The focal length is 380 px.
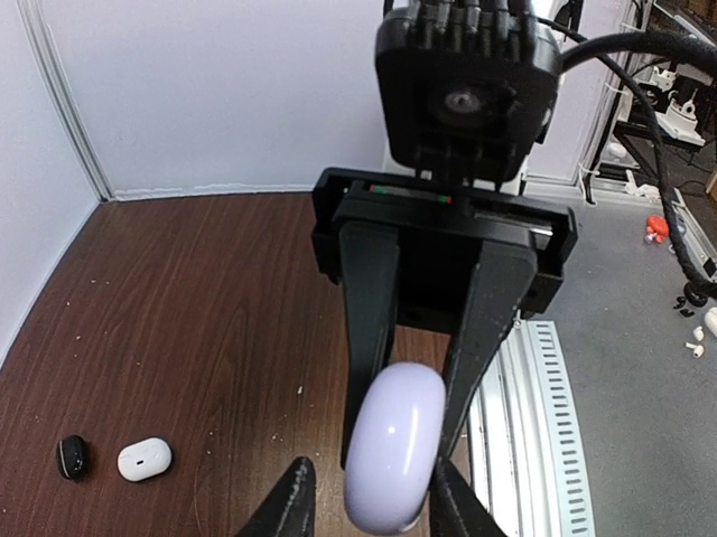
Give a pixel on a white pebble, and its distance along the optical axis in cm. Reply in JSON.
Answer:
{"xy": [143, 459], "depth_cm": 31.8}

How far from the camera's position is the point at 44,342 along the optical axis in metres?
0.435

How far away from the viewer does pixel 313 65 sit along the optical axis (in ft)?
1.730

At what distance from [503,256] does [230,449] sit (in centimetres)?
36.0

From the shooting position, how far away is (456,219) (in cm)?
12.2

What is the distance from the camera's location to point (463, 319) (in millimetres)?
109

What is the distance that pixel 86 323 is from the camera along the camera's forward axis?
1.507 ft

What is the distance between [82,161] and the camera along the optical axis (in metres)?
0.623

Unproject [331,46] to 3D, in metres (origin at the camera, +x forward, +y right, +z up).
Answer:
(0.504, -0.057, 0.360)

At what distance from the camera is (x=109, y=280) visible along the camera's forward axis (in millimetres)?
517

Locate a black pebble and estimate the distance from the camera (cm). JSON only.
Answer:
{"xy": [73, 457], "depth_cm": 31.0}

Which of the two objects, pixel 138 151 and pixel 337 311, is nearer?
pixel 337 311

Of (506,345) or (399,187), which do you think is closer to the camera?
(399,187)

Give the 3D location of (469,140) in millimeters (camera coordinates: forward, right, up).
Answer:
(79, 23, 31)

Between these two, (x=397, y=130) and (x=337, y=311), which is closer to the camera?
(x=397, y=130)

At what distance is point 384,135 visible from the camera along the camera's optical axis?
0.618 m

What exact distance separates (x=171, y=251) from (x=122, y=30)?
408mm

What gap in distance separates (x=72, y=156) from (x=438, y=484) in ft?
2.860

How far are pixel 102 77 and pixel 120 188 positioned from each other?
26.8cm
